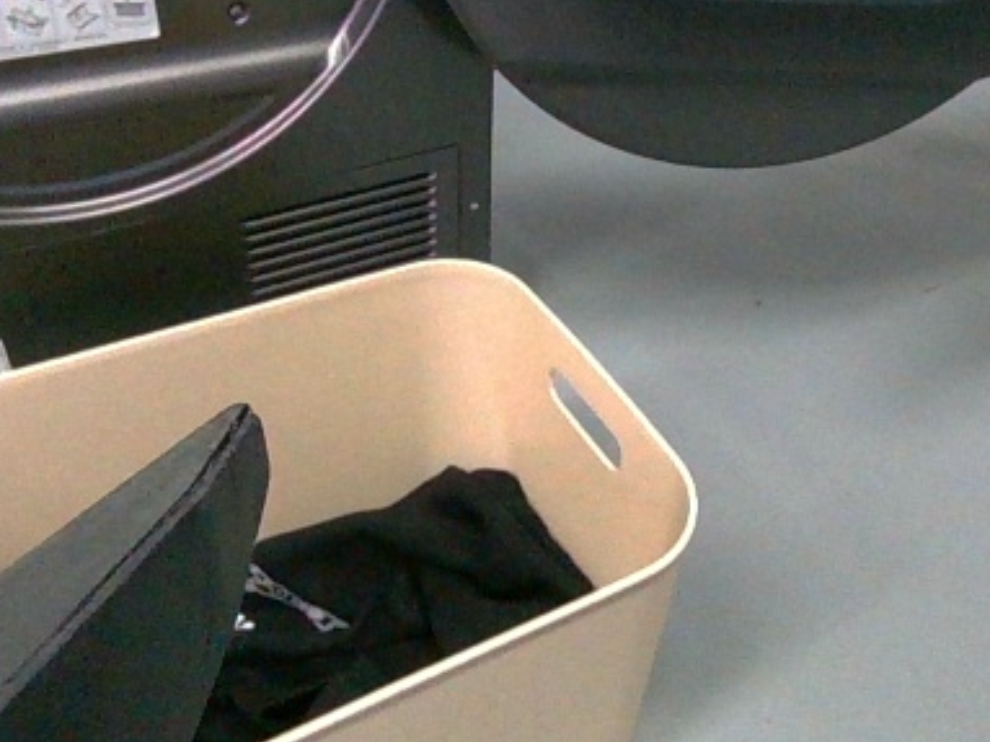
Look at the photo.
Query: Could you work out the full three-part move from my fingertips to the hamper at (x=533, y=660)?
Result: left by 29 mm, down by 281 mm, forward by 199 mm
